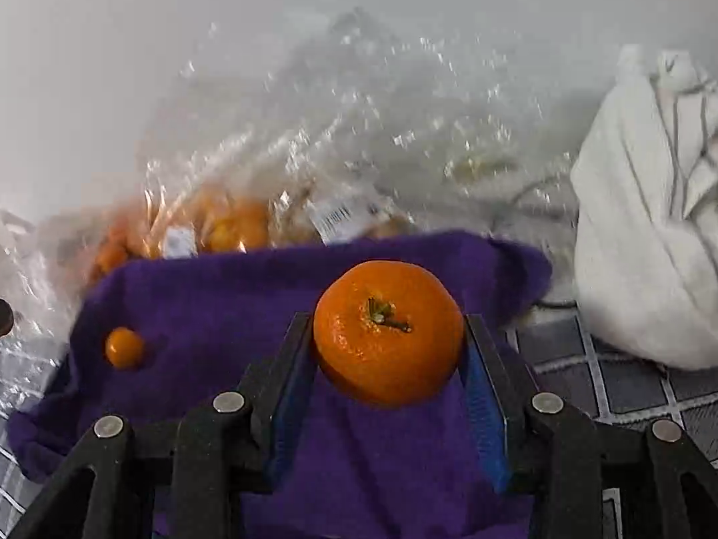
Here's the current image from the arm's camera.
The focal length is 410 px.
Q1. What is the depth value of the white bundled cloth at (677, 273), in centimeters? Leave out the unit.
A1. 15

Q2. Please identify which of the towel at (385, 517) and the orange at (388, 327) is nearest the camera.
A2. orange

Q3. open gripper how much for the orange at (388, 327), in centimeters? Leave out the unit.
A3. 4

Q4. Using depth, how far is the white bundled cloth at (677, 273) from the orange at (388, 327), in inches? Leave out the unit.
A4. 6

